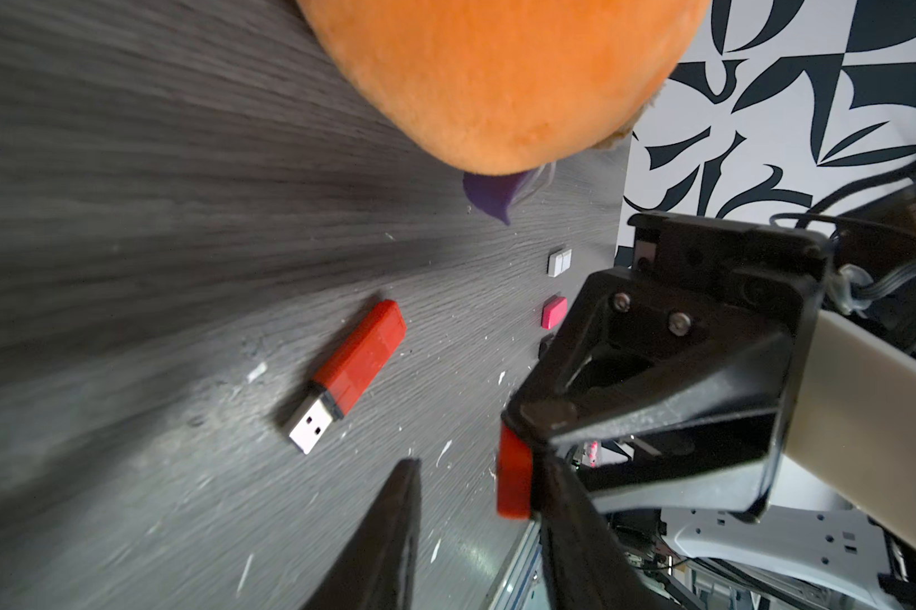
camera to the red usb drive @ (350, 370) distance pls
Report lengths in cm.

12.3 cm.

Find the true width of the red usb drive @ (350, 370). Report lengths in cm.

1.7 cm.

